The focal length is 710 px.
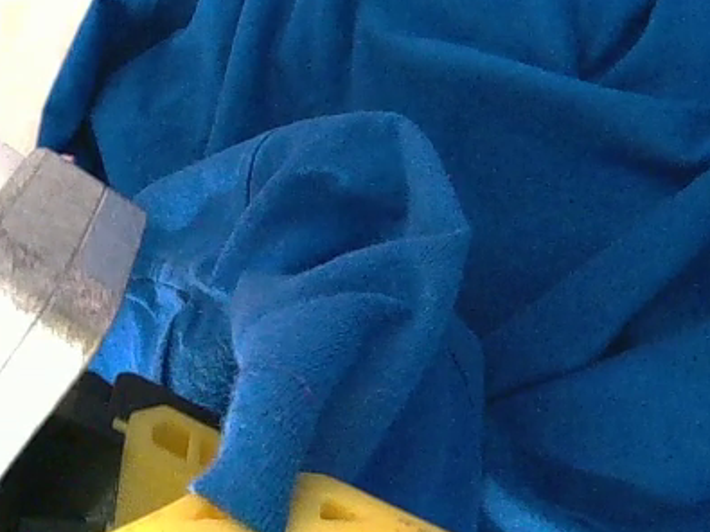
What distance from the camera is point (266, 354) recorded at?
0.319 ft

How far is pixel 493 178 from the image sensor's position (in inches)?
8.73

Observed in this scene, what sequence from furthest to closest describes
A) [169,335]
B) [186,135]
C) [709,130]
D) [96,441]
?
[186,135]
[169,335]
[709,130]
[96,441]

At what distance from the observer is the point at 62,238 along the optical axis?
10.3 cm

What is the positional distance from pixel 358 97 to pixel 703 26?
10.6 cm

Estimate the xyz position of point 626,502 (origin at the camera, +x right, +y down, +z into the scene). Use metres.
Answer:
(0.066, 0.058, 0.182)

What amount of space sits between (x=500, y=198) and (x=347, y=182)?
0.078 meters

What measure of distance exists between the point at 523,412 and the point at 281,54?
0.163 meters

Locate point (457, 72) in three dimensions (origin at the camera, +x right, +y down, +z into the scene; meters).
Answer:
(0.031, -0.060, 0.223)

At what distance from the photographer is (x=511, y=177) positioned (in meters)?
0.219

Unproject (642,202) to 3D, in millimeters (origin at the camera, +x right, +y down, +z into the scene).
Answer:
(74, -17, 192)

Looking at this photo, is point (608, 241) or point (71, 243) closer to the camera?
point (71, 243)

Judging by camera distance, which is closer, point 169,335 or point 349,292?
point 349,292

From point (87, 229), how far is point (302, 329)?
3.9cm

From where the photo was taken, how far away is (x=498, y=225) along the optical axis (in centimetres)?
21.5

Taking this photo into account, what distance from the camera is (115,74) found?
32.8 centimetres

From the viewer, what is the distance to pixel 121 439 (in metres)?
0.154

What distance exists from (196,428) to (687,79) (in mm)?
156

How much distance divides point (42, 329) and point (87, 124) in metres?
0.252

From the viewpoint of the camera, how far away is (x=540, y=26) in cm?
21.7

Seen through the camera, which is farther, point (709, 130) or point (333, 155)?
point (709, 130)

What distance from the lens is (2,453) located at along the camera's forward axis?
0.367 feet

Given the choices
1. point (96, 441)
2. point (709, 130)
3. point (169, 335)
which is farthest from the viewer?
point (169, 335)
